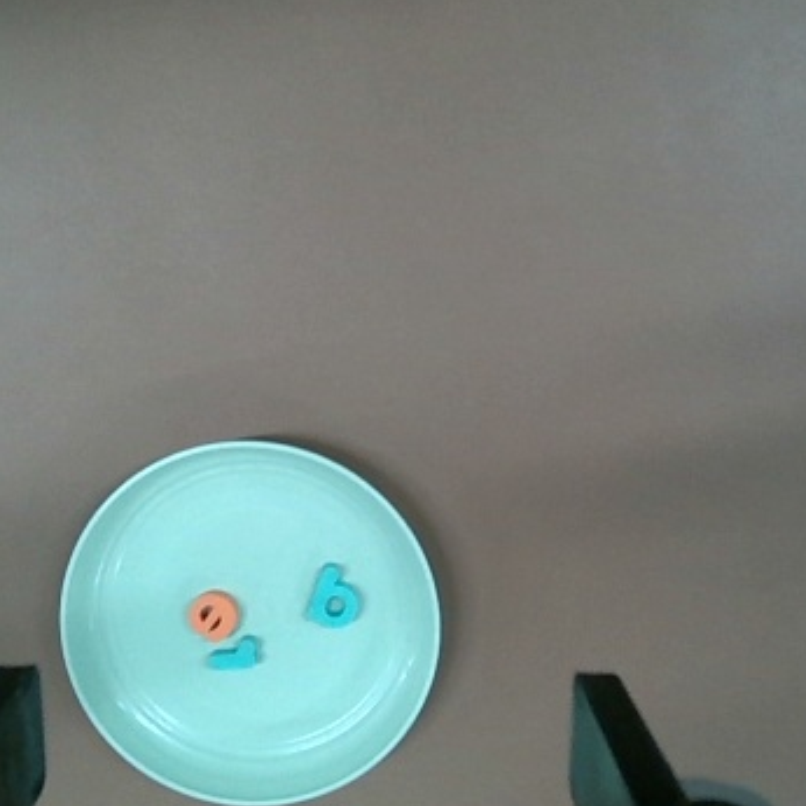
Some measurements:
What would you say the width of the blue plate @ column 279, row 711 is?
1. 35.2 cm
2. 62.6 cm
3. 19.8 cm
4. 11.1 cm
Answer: 3.
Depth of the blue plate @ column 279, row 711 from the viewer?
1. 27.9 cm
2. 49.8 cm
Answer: 2.
